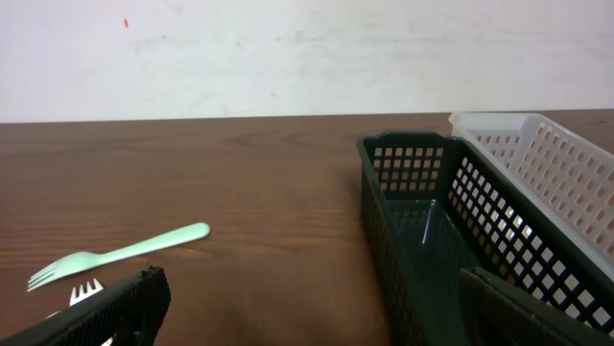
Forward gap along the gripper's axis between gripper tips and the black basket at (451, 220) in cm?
approx. 22.9cm
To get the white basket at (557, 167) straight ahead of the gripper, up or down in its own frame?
down
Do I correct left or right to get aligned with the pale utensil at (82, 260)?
left
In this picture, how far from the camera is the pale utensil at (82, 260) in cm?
approx. 29.1cm
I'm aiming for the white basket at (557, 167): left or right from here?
right
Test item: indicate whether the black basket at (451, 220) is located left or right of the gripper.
right
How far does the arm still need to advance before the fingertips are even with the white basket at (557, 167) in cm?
approx. 25.4cm
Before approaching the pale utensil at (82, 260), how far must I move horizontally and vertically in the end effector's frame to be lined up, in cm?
left by 21.5cm, then down by 13.0cm
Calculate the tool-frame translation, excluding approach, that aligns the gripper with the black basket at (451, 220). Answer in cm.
right by 16.5cm, then down by 13.5cm
